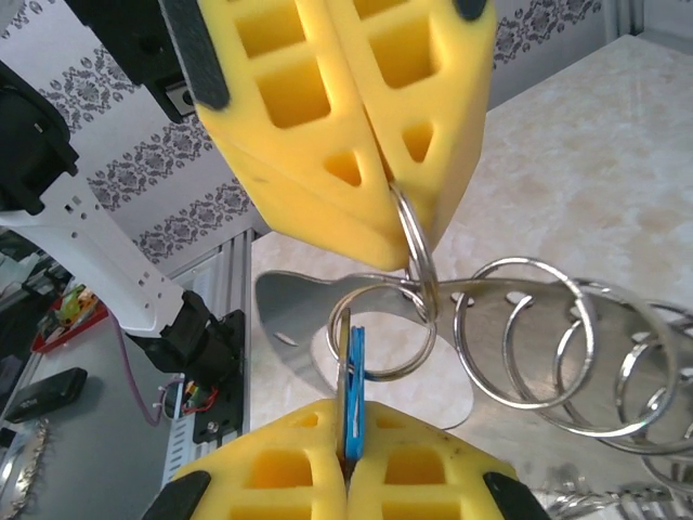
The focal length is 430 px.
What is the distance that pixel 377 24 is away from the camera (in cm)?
6.8

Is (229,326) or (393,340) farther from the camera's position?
(229,326)

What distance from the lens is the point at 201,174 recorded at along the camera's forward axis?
745mm

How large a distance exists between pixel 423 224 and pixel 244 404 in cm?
52.5

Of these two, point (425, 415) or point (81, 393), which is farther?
point (81, 393)

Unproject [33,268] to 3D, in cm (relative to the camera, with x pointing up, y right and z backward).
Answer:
(-1.1, -94.2, -126.5)

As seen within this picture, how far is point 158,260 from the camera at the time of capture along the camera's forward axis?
2.754 feet

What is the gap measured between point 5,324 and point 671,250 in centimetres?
158.5

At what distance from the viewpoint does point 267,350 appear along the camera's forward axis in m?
0.582

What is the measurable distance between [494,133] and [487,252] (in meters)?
0.243

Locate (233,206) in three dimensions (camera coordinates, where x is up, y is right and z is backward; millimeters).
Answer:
(108, -211, -794)

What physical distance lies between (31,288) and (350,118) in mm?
1468

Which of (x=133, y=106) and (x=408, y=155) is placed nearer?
(x=408, y=155)

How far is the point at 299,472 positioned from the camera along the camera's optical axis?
72 mm

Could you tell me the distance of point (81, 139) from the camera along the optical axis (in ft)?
2.211

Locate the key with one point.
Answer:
(354, 374)

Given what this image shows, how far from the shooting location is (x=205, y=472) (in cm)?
6.3

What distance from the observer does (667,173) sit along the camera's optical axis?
46.0 centimetres
